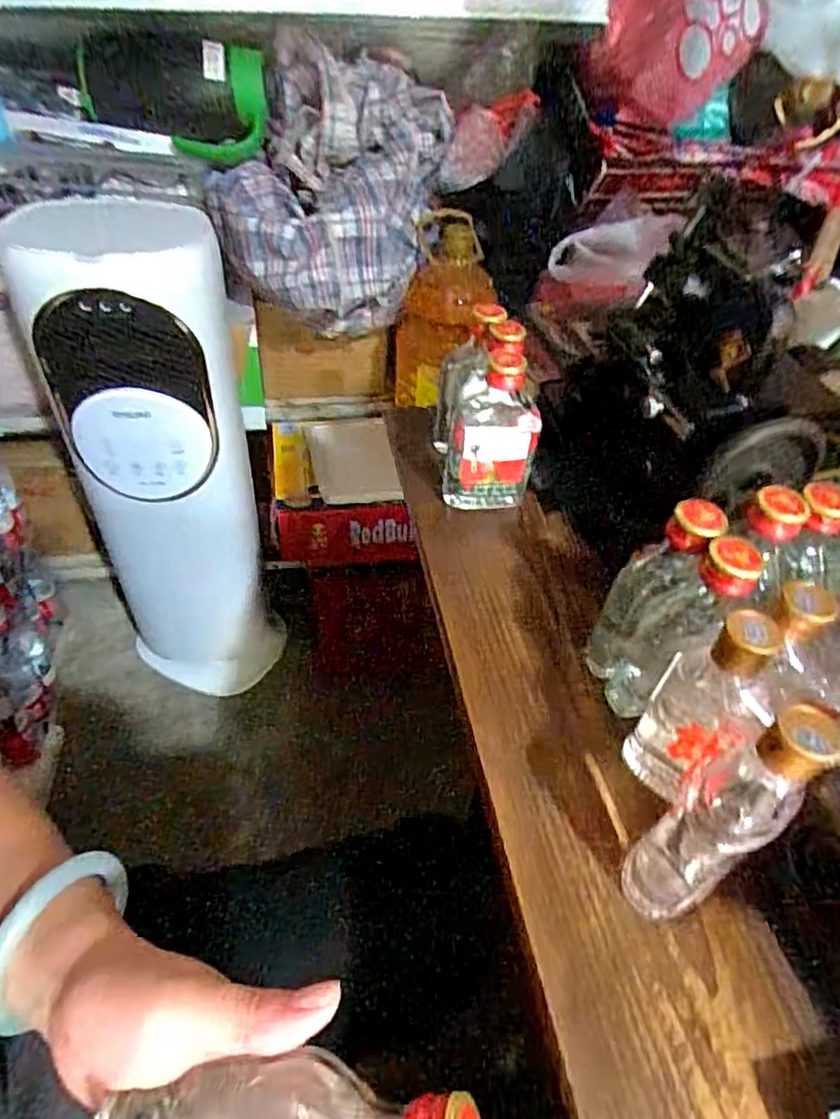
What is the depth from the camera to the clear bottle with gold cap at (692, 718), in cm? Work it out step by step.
Edge pixels: (625, 763), (783, 636)
Actual size across the view ≈ 10.6 cm
Size in the image = √((783 − 625)² + (763 − 636)²) = 203 px
Focal length ≈ 640 px
Depth = focal length × actual size / size in the image = 640 × 10.6 / 203 = 33.4 cm
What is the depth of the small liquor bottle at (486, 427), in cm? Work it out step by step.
Edge pixels: (508, 344), (482, 511)
Actual size across the view ≈ 13.1 cm
Size in the image = √((508 − 482)² + (511 − 344)²) = 169 px
Depth = focal length × actual size / size in the image = 640 × 13.1 / 169 = 49.6 cm
